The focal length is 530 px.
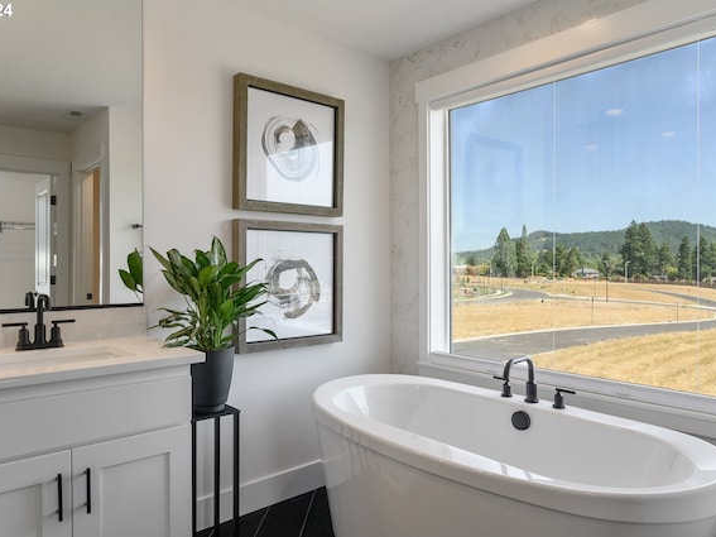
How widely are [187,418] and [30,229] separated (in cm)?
100

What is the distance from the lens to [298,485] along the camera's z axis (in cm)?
287

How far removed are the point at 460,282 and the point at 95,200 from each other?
1976mm

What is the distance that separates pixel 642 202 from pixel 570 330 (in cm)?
68

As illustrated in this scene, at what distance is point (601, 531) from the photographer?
144cm

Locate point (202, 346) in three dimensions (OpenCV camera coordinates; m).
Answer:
(-0.64, 0.32, 2.18)

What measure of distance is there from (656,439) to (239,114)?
2257mm

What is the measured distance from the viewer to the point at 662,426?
2168mm

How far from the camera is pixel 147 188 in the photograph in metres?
2.36

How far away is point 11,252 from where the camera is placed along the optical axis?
2.08 meters

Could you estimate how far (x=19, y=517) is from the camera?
5.15 feet

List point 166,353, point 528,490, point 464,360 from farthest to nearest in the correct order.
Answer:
point 464,360 > point 166,353 > point 528,490

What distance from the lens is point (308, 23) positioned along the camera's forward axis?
2.80 meters

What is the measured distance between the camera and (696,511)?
1.44 m

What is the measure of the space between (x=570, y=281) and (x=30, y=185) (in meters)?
2.42

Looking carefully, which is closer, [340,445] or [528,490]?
[528,490]

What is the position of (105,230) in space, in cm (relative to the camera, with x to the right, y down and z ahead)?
(-107, -16, 226)

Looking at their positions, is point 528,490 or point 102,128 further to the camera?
point 102,128

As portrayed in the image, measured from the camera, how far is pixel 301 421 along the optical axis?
2895mm

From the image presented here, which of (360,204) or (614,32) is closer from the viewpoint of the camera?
(614,32)

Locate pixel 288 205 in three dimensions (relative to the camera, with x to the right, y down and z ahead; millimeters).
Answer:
(-367, -334, 2807)

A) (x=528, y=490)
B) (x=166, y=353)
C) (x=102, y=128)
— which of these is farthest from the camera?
(x=102, y=128)

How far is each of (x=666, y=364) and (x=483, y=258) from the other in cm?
108
